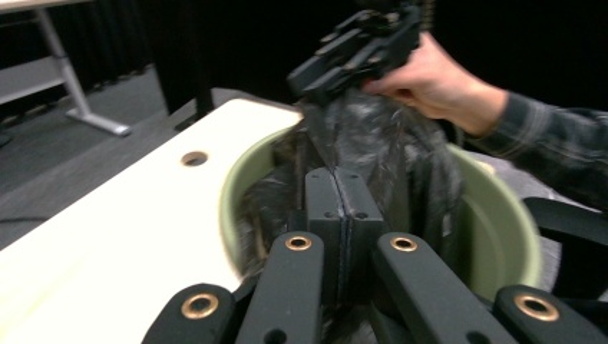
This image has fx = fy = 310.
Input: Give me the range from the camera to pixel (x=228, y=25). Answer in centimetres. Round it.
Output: about 152 cm
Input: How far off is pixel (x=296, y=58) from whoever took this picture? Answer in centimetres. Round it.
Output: about 144 cm
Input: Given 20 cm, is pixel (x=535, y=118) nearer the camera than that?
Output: nope
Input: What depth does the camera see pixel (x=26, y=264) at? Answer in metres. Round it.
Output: about 0.39 m
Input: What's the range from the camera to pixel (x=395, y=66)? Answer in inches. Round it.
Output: about 12 in
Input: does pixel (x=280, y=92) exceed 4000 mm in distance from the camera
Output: nope
